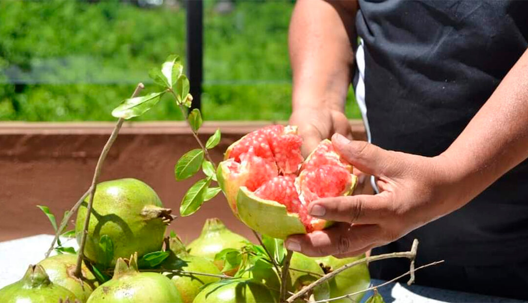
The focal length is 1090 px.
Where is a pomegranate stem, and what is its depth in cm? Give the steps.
Pixel: (94, 183)
Endpoints: (73, 272), (140, 83)
Apparent size = √((140 - 73)² + (272 - 83)²) = 201 px
Physical size ≈ 19.0 cm
Distance = focal length × physical size / apparent size = 1090 × 19.0 / 201 = 103.0 cm
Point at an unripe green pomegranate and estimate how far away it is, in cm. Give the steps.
Pixel: (123, 220)
Endpoints: (77, 241), (161, 203)
Apparent size = √((161 - 77)² + (241 - 203)²) = 92 px
Physical size ≈ 9.2 cm
Distance = focal length × physical size / apparent size = 1090 × 9.2 / 92 = 109.0 cm
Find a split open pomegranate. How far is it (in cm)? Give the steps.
Pixel: (281, 180)
Endpoints: (218, 178), (354, 183)
Apparent size = √((354 - 218)² + (183 - 178)²) = 136 px
Physical size ≈ 13.1 cm
Distance = focal length × physical size / apparent size = 1090 × 13.1 / 136 = 105.0 cm
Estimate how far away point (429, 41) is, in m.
1.362
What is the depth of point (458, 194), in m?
1.119
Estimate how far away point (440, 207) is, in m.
1.106
